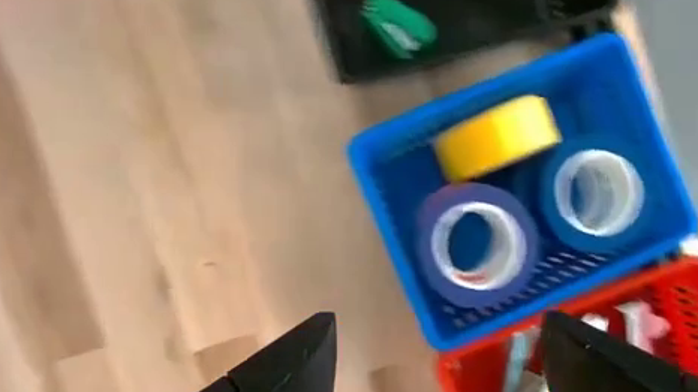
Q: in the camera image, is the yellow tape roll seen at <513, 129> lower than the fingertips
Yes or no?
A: No.
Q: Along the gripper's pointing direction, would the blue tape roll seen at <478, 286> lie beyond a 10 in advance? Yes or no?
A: no
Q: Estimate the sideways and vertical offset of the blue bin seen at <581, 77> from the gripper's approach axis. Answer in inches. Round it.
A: In gripper coordinates, pointing the fingers straight at the blue bin seen at <581, 77> calls for a shift of 4 in to the right and 2 in up.
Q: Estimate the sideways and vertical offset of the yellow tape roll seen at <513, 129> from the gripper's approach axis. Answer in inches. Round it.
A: It's 2 in to the right and 1 in up.
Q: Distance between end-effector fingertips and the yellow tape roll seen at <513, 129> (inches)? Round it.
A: That's about 6 in.
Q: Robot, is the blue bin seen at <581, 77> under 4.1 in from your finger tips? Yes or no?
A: no
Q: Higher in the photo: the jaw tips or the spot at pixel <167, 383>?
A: In the photo, the jaw tips appear higher than the spot at pixel <167, 383>.
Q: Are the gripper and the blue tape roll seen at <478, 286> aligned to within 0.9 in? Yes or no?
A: no
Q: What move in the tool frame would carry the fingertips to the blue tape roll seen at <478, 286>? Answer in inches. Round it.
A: The hand-frame displacement from the fingertips to the blue tape roll seen at <478, 286> is 1 in to the right, 2 in down and 5 in forward.
